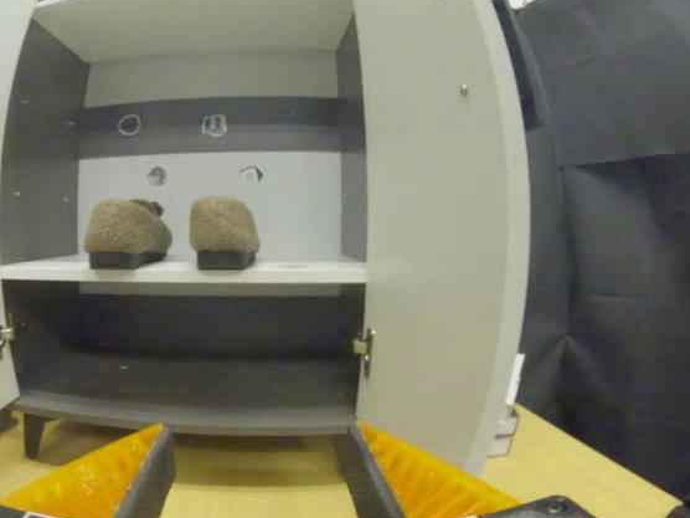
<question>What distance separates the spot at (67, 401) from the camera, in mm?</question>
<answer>Roughly 390 mm from the viewpoint.</answer>
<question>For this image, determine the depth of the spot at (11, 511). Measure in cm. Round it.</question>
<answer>About 5 cm.</answer>
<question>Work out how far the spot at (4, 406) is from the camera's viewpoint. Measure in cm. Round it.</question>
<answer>The depth is 33 cm.</answer>
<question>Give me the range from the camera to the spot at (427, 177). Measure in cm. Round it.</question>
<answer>It's 28 cm away.</answer>
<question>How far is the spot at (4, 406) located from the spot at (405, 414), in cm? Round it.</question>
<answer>roughly 48 cm</answer>
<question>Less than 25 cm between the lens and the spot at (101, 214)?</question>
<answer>No</answer>
